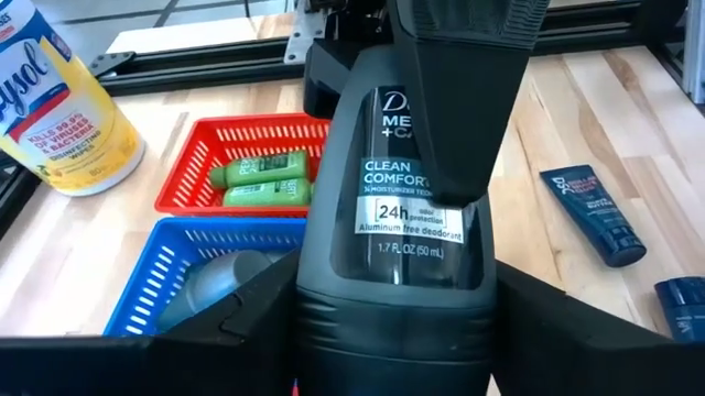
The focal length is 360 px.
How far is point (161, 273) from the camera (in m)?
0.280
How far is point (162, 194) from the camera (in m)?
0.300
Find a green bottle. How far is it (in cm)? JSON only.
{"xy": [280, 166], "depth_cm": 34.3}
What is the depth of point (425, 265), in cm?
7.4
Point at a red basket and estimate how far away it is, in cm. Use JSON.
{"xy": [226, 139], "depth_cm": 36.7}
